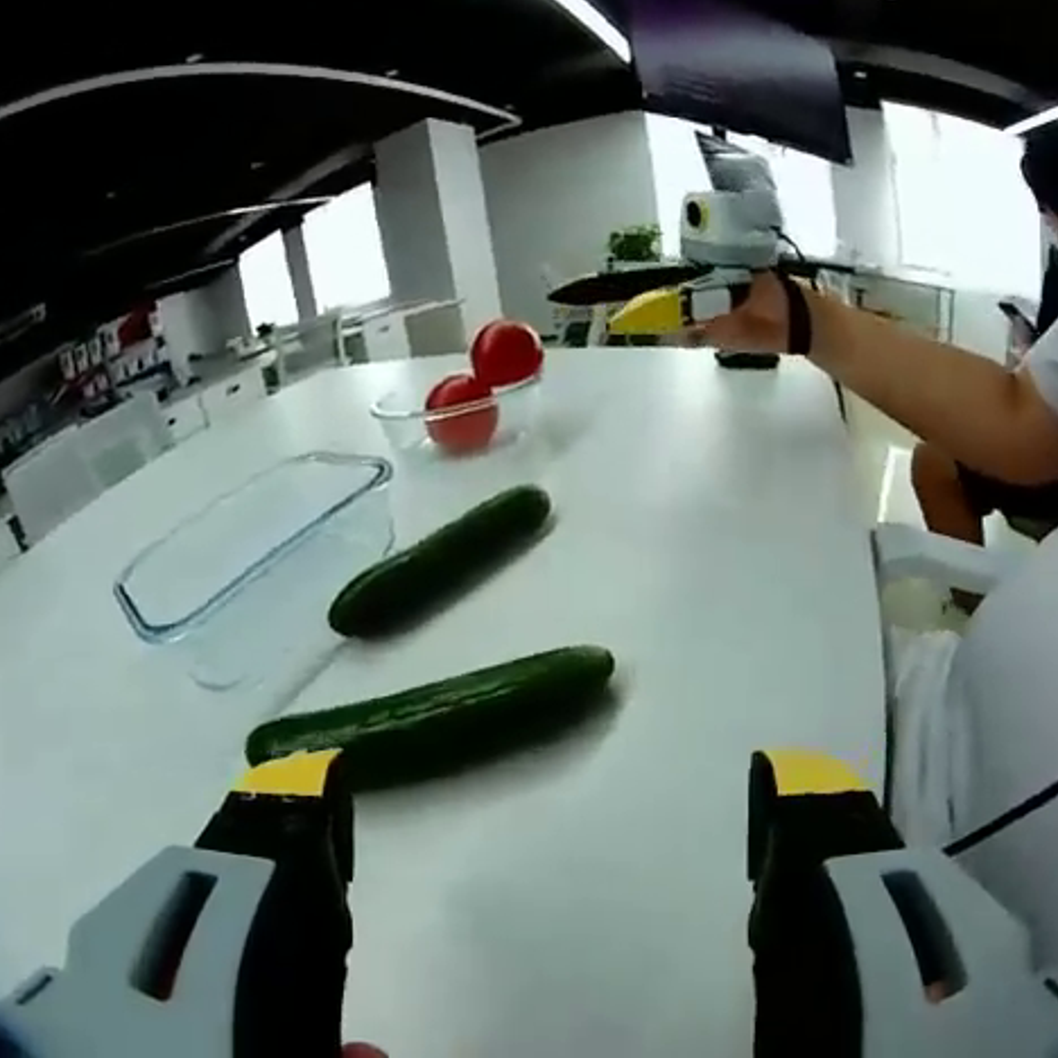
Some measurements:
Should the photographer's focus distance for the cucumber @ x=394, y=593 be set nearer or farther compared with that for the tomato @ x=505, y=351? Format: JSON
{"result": "nearer"}
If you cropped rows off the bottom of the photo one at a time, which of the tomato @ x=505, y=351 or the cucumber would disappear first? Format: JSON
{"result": "the cucumber"}
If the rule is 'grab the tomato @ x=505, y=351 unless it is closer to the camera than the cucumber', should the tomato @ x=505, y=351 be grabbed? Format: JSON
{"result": "yes"}
